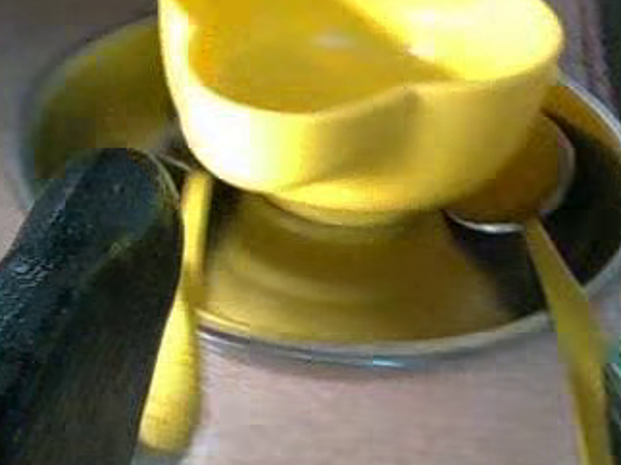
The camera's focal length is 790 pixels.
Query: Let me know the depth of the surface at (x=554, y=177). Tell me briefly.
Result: Roughly 20.5 cm from the viewpoint.
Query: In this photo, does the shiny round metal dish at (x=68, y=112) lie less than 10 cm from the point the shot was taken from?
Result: No.
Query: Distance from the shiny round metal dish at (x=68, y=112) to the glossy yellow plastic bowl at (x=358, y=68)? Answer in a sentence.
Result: That's roughly 8.9 cm.
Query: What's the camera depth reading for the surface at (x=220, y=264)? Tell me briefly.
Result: Around 19.2 cm.
